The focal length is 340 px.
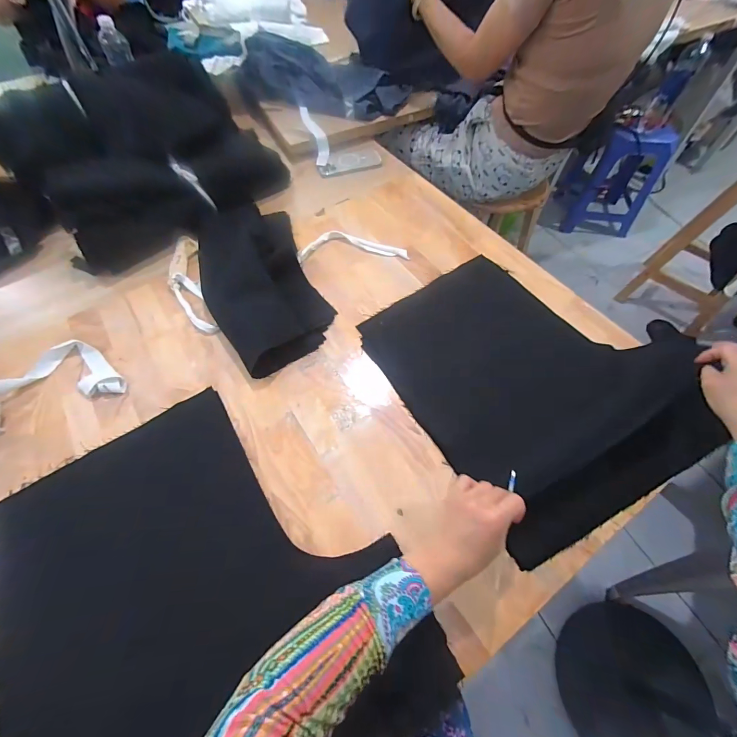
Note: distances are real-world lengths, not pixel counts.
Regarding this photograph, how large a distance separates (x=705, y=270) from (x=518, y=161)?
1.078 m

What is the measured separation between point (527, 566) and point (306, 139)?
1.013 m

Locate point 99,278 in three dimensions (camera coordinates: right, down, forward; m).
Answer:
(-0.543, -0.183, 0.692)

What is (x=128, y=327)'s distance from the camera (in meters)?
0.615

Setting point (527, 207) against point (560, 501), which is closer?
point (560, 501)

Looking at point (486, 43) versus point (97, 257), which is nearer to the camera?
point (97, 257)

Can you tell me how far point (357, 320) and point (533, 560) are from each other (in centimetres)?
44.4

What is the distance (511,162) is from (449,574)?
3.154 ft

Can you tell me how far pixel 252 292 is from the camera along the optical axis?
1.951 ft

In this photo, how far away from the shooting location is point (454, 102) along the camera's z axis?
0.953 metres

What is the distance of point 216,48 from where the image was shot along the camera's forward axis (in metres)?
0.944

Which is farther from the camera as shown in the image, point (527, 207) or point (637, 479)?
point (527, 207)

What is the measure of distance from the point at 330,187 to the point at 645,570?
4.479 ft

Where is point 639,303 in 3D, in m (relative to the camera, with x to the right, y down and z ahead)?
(1.198, -0.286, 1.514)

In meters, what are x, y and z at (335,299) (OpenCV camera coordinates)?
(-0.061, -0.130, 0.645)

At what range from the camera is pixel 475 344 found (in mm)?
572

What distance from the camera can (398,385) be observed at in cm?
56.0

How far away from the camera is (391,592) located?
323 millimetres

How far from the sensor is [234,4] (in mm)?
1068

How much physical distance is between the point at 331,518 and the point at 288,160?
871mm

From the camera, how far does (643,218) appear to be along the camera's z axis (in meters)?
1.732

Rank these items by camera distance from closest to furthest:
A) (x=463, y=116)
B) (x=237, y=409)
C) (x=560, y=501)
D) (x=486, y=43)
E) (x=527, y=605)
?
(x=527, y=605), (x=560, y=501), (x=237, y=409), (x=486, y=43), (x=463, y=116)

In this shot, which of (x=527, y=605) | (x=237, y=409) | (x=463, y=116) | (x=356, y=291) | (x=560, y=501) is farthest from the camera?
(x=463, y=116)
